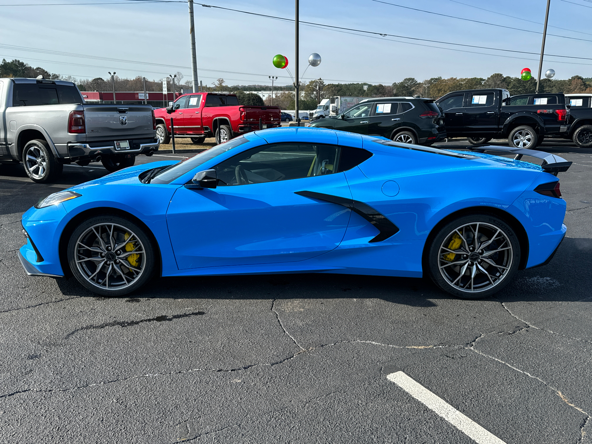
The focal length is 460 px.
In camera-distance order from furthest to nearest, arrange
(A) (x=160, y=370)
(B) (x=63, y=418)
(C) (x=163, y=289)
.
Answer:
1. (C) (x=163, y=289)
2. (A) (x=160, y=370)
3. (B) (x=63, y=418)

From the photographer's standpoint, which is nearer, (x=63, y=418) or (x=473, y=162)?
(x=63, y=418)

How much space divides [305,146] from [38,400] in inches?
99.3

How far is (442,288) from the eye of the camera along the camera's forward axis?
3771mm

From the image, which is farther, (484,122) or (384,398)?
(484,122)

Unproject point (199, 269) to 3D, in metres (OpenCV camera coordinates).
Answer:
(-0.78, 0.38, 3.66)

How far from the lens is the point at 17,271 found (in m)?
4.36

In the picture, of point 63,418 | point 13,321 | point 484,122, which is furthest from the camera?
point 484,122

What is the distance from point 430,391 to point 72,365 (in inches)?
83.3

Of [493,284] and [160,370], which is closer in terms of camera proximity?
[160,370]

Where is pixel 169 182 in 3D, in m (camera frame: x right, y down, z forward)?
(-1.04, -0.32, 3.73)

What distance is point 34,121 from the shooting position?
8789 mm

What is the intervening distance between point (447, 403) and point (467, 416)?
121 millimetres

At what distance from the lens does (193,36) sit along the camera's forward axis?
1975 centimetres

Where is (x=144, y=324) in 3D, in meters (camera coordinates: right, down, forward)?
(-1.11, 0.74, 3.32)

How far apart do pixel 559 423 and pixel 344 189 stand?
205cm

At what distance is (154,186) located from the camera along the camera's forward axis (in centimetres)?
371

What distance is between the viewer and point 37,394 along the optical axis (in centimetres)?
249

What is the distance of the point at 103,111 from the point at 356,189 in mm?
6898

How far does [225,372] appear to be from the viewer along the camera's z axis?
2.69 meters

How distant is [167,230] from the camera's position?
359cm

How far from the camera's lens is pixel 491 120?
1595cm

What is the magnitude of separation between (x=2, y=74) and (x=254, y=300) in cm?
9014
